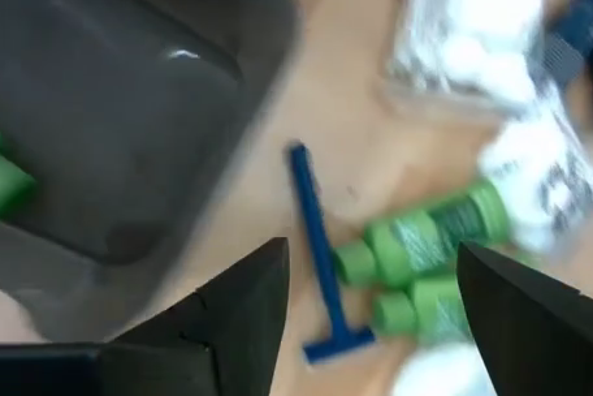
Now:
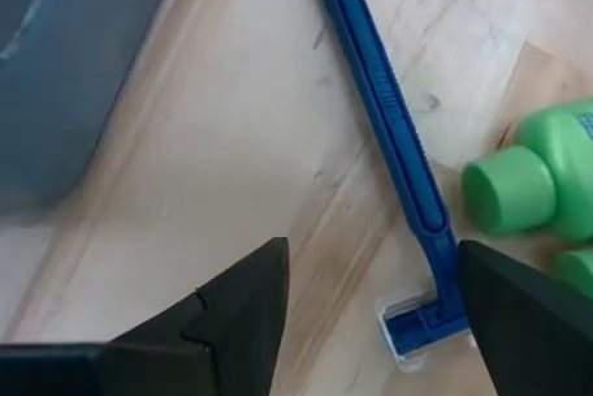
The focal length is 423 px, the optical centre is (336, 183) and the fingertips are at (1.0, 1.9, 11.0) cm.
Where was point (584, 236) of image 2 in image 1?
[387, 287]
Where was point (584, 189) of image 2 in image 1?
[389, 264]
